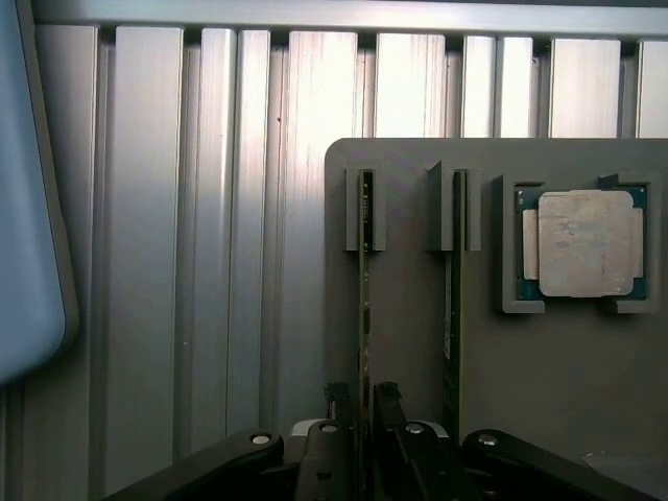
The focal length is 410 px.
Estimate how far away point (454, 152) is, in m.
0.179
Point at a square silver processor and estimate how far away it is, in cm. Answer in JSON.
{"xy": [588, 232], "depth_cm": 16.4}
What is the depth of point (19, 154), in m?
0.155
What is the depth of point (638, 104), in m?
0.184
